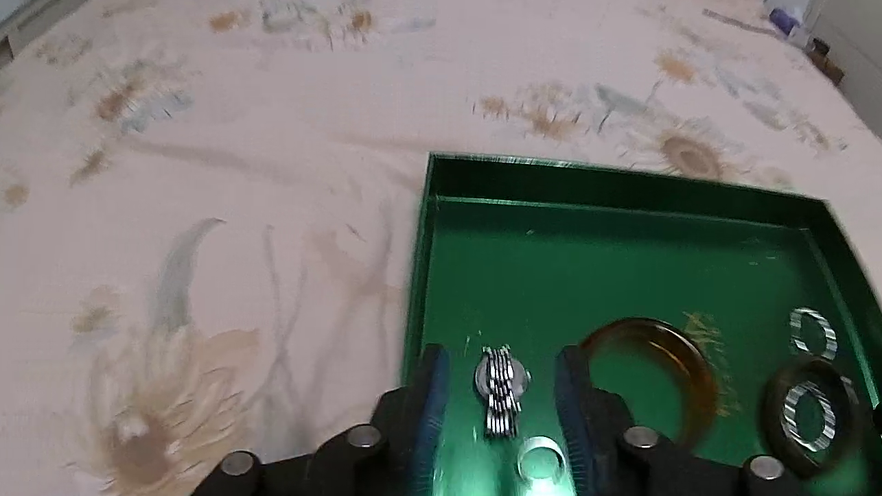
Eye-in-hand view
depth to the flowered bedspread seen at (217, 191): 22.3 centimeters
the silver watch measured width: 2.1 centimeters
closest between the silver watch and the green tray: The silver watch
